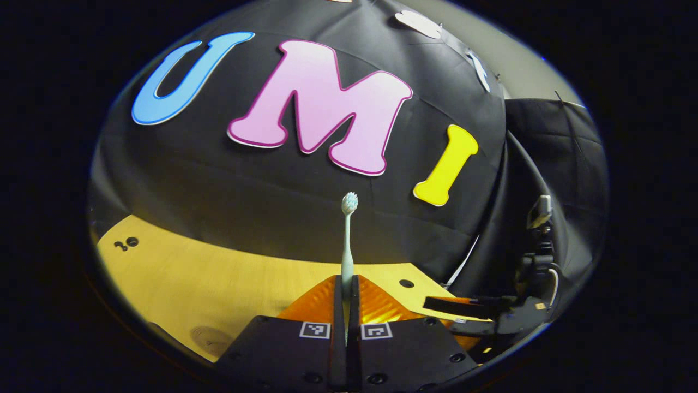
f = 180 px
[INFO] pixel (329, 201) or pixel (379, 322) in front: Pixel (379, 322).
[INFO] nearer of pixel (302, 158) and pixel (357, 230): Pixel (302, 158).
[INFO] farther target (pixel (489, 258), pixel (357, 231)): Pixel (489, 258).
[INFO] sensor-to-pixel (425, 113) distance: 16.0 inches.
